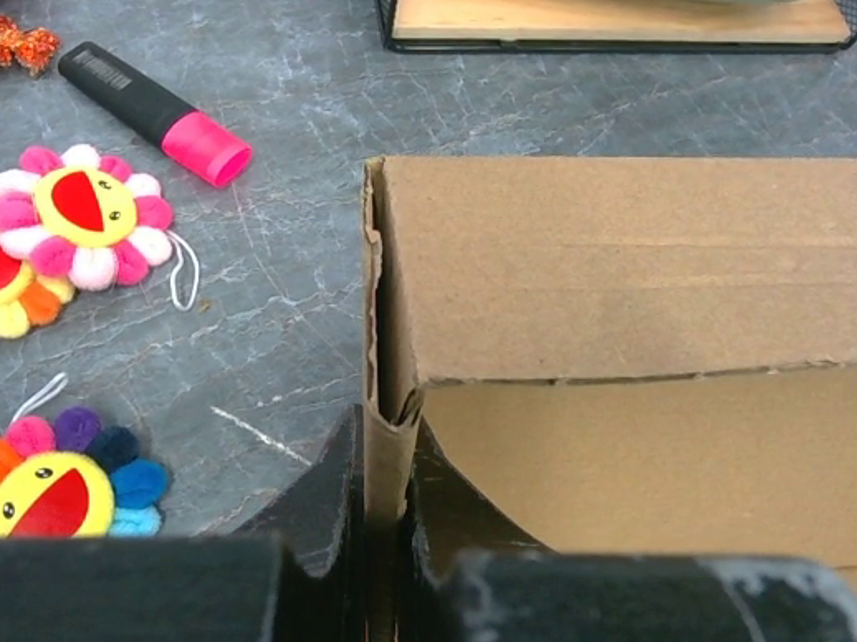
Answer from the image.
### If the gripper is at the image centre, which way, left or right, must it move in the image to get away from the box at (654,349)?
Left

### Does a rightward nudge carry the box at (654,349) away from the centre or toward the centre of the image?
Away from the centre

